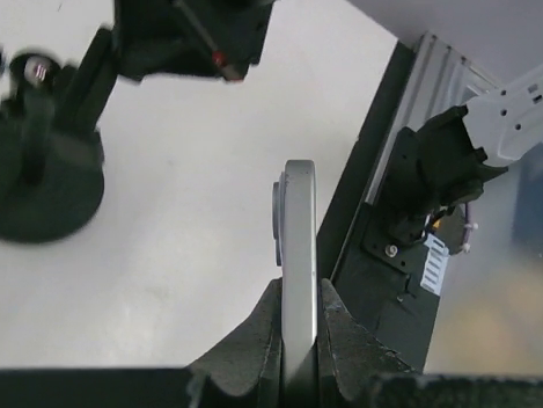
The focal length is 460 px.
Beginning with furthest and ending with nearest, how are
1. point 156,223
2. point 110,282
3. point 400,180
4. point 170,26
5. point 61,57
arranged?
point 400,180 > point 61,57 > point 156,223 > point 110,282 > point 170,26

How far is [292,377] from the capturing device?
9.3 centimetres

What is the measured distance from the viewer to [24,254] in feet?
1.26

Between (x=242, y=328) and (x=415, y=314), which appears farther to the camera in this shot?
(x=415, y=314)

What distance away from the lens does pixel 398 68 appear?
0.66 m

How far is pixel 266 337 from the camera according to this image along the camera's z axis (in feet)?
0.31

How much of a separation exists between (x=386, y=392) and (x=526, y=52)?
77.8 centimetres

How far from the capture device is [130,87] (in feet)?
1.58

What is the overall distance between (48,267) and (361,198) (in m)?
0.33

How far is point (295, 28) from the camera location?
23.73 inches

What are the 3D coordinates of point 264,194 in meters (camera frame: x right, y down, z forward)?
(-0.007, -0.010, 0.488)

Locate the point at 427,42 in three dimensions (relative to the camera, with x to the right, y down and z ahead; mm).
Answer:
(242, -249, 701)

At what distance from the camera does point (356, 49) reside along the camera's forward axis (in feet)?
2.07

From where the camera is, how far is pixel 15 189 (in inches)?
15.41

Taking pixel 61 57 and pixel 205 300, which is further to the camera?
pixel 61 57

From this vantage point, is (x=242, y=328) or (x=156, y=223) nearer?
(x=242, y=328)

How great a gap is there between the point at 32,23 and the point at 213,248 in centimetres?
28.1

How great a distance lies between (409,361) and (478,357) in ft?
0.34

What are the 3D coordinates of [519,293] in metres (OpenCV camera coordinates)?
(0.327, 0.118, 0.566)

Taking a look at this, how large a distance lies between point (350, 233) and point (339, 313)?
0.41 metres

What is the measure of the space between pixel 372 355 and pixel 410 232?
0.47 meters

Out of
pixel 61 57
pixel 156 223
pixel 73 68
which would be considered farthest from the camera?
pixel 61 57

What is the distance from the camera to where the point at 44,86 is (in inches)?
10.11
